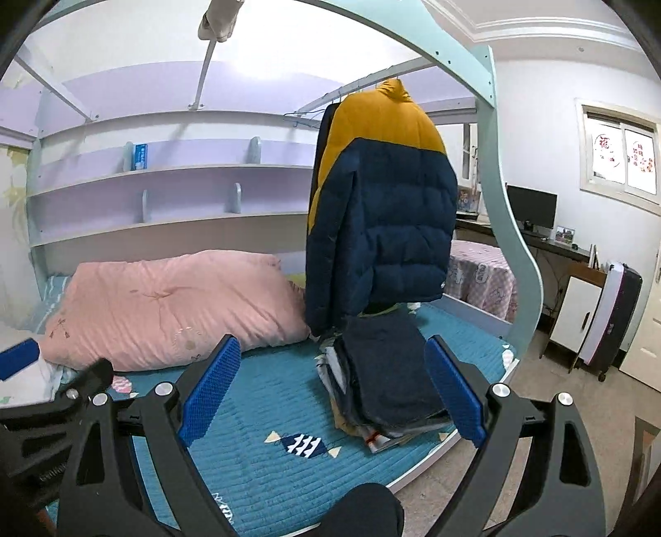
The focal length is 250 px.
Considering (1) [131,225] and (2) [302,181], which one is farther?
(2) [302,181]

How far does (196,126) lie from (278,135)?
0.54 meters

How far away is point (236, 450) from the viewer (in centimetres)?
44.6

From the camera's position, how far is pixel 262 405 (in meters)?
0.60

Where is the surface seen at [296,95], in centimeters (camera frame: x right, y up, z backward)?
(-24.5, 124.2, -143.2)

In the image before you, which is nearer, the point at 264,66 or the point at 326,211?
the point at 326,211

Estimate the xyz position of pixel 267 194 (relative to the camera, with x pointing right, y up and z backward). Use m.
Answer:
(-0.391, 0.480, -1.451)

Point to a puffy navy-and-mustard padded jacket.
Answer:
(388, 215)

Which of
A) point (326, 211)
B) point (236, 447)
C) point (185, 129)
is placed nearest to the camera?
point (236, 447)

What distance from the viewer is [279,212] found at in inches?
55.64

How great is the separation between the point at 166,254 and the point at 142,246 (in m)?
0.15

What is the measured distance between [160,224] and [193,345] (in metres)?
0.75

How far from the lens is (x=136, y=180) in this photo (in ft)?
3.34

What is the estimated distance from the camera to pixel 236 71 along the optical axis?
116.5 centimetres

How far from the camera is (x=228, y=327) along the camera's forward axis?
0.82m

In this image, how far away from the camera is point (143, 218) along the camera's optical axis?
1.05 meters

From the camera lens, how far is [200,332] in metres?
0.77

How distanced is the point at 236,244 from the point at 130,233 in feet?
2.07
